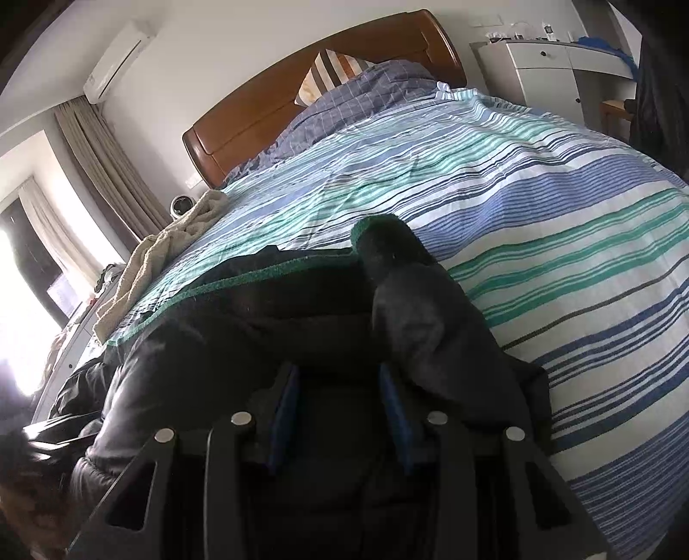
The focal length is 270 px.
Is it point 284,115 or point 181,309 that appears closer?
point 181,309

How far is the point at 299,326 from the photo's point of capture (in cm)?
12.3

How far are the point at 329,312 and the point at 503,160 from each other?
0.227 meters

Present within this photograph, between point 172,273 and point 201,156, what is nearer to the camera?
point 172,273

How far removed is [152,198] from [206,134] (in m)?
0.928

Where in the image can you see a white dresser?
(546, 69)

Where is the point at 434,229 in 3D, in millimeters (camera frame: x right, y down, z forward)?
(76, -54, 198)

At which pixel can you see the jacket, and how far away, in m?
(429, 310), 0.097 m

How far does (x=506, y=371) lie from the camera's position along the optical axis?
0.079 m

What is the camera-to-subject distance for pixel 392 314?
106 millimetres

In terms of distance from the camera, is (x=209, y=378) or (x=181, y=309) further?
(x=181, y=309)

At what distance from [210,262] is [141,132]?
86.68 inches

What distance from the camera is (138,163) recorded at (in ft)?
5.338

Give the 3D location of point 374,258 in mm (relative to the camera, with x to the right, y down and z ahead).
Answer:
(17, -19, 126)

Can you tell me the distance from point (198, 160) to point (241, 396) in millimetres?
1997

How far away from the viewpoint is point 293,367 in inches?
4.24

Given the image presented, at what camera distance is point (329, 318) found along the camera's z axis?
0.125 metres

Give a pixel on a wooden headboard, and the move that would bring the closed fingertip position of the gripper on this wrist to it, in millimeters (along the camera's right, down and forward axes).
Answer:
[269, 102], offset (-417, -1194, 1088)

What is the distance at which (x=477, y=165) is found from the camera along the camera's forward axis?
0.724ft

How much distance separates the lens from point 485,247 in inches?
5.99
